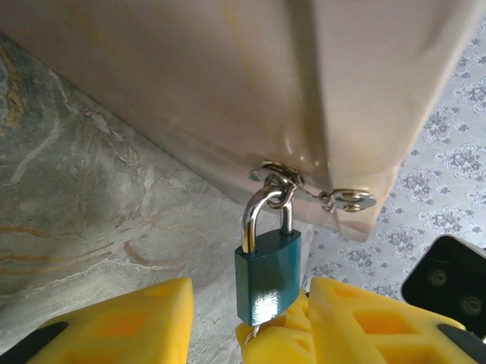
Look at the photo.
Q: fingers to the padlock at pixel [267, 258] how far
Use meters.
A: 0.013 meters
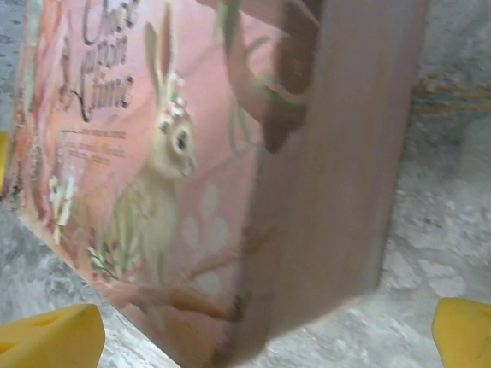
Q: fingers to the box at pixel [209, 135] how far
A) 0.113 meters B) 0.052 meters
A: B)
